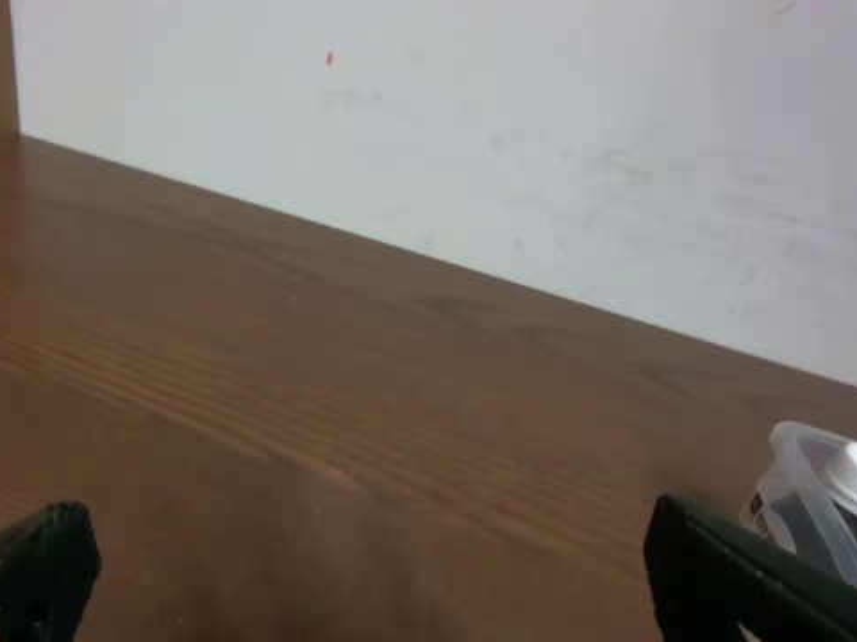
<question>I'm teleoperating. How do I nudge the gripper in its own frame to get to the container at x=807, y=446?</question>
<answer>In the gripper's own frame, the offset from the fingertips to the container at x=807, y=446 is 0.221 m to the right, 0.107 m down and 0.156 m forward.</answer>
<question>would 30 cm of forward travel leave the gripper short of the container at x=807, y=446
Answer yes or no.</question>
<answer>No</answer>
